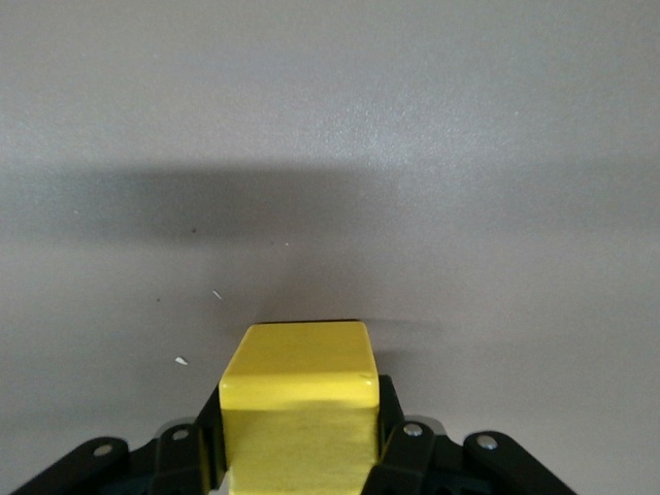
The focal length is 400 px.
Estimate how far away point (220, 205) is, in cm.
15.6
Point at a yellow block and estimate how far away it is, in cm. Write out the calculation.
Pixel: (299, 384)
Opposite edges: (222, 408), (377, 408)
Size in the image = 377 - 222 = 155 px
True size ≈ 4.9 cm
Distance = focal length · true size / size in the image = 400 · 4.9 / 155 = 12.6 cm
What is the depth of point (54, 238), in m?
0.155
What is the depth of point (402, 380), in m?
0.174
